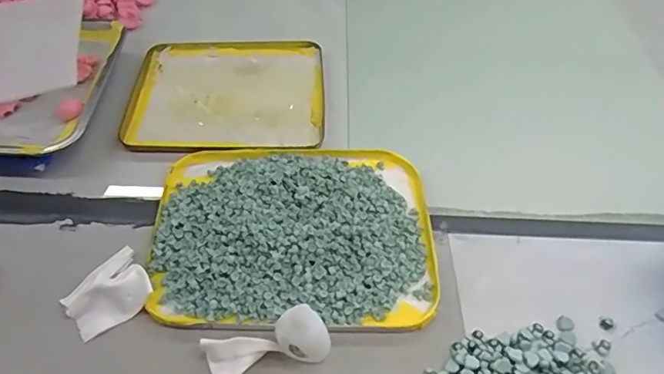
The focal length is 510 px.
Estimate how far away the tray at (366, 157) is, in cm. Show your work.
Endpoints: (148, 271), (439, 271)
True size ≈ 29.2 cm
Apparent size = 439 - 148 = 291 px
Depth = focal length × true size / apparent size = 510 × 29.2 / 291 = 51.2 cm
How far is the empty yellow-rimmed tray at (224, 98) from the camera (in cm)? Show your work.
Endpoints: (128, 101), (325, 97)
True size ≈ 26.0 cm
Apparent size = √((325 - 128)² + (101 - 97)²) = 197 px
Depth = focal length × true size / apparent size = 510 × 26.0 / 197 = 67.3 cm
